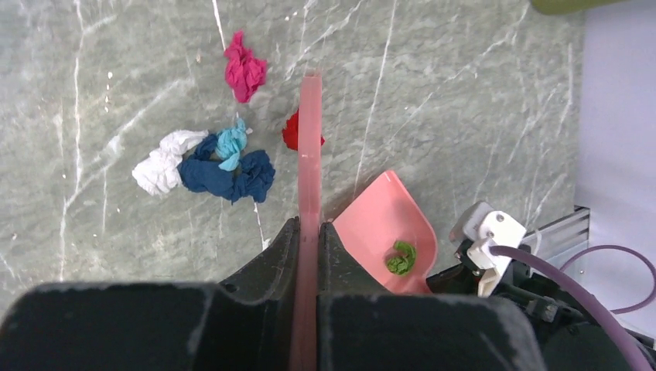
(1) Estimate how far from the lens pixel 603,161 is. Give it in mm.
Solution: 603 mm
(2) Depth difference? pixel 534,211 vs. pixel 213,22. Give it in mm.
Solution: 272 mm
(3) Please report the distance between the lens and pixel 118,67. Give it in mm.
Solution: 286 mm
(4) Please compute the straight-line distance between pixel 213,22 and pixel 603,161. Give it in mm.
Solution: 686 mm
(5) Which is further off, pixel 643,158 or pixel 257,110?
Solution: pixel 643,158
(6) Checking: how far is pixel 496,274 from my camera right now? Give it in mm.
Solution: 260 mm
